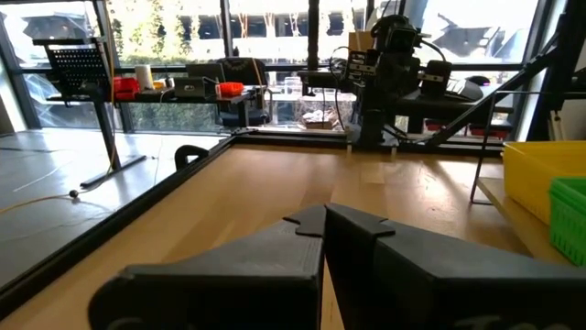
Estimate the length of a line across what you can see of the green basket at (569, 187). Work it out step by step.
Actual span: about 8.2 cm
Edges: (567, 178), (567, 257)
Span in pixels = 257 - 178 = 79 px
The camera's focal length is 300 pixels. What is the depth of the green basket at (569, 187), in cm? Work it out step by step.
Distance from the camera = focal length * actual span / span in pixels = 300 * 8.2 / 79 = 31.1 cm
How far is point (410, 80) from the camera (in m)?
0.530
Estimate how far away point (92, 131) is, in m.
3.006
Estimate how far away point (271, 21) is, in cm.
264.2
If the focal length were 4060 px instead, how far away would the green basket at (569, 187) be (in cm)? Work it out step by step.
Distance from the camera = focal length * actual span / span in pixels = 4060 * 8.2 / 79 = 421.4 cm
